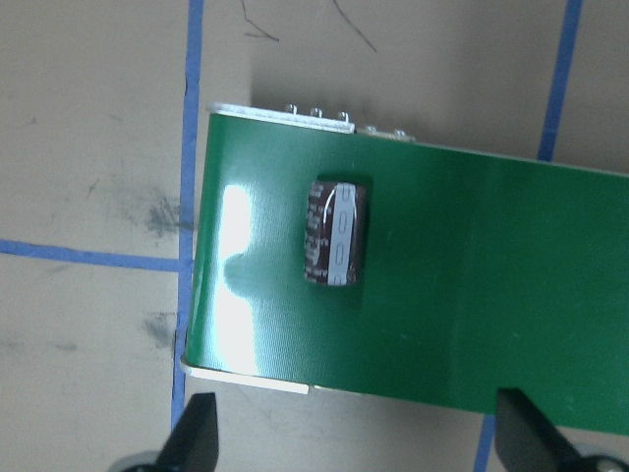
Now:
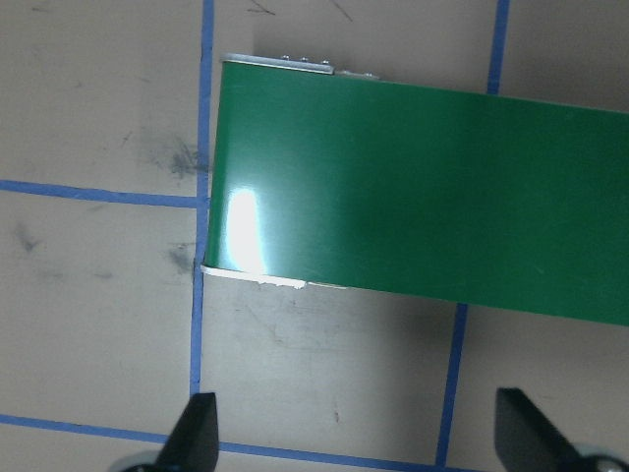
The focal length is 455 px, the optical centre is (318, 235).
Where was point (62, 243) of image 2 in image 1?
[16, 308]
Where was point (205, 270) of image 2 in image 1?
[186, 369]
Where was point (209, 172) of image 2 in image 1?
[194, 230]
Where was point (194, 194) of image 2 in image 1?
[175, 255]
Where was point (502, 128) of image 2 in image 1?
[567, 208]
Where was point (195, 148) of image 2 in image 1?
[176, 202]
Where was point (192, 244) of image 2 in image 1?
[172, 314]
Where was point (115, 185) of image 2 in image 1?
[79, 242]
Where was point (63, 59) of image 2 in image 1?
[13, 88]
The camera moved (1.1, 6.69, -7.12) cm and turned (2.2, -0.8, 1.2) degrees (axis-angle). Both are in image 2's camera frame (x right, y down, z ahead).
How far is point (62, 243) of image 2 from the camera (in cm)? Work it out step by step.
In image 1: (16, 308)
Lens distortion: small
With the camera's turn undone = (16, 308) rotated by (-2.2, 0.8, -1.2) degrees = (25, 332)
Parallax in y = 332 - 243 = 89 px
Pixels from centre = 332 - 235 = 97 px
Depth = (focal length * move down - pixels from centre * move ahead) / parallax = (455 * 6.69 - 97 * (-7.12)) / 89 = (3043.95 - (-690.64)) / 89 = 3734.59 / 89 = 42.0 cm
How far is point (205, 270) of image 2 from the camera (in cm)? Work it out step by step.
In image 1: (186, 369)
Lens distortion: small
With the camera's turn undone = (186, 369) rotated by (-2.2, 0.8, -1.2) degrees = (194, 390)
Parallax in y = 390 - 270 = 120 px
Pixels from centre = 390 - 235 = 155 px
Depth = (focal length * move down - pixels from centre * move ahead) / parallax = (455 * 6.69 - 155 * (-7.12)) / 120 = (3043.95 - (-1103.6)) / 120 = 4147.55 / 120 = 34.6 cm
